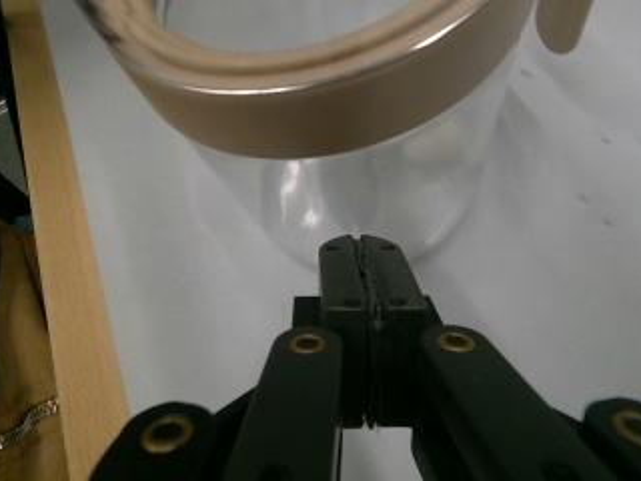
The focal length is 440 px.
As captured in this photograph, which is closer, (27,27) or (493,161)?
(493,161)

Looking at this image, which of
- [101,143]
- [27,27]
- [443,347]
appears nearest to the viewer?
[443,347]

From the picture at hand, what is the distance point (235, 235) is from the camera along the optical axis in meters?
0.16

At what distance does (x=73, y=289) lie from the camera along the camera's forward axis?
0.17 meters

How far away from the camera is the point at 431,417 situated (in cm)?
7.0

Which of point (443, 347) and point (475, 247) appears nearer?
point (443, 347)

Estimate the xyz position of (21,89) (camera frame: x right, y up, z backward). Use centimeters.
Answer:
(-14.9, 7.5, -21.5)

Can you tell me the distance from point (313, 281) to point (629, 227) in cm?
9.8

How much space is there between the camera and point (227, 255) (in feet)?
0.51

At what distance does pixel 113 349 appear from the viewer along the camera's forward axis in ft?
0.51

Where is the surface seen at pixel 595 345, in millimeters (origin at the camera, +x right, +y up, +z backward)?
(78, -30, -122)

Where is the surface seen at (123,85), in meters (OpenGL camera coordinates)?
(-0.088, 0.069, -0.193)

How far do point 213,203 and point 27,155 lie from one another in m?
0.11

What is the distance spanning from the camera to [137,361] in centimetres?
14.6

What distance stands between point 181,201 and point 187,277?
3.1 centimetres

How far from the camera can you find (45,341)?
19.3 cm

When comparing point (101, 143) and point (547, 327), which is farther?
point (101, 143)

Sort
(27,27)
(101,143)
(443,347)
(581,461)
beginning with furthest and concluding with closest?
(27,27) > (101,143) > (443,347) > (581,461)

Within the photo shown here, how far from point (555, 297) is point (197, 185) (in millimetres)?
129

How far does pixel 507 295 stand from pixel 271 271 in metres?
0.07

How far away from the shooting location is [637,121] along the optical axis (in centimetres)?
14.2

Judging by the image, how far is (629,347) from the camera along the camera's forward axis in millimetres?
120

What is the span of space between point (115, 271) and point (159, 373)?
43mm
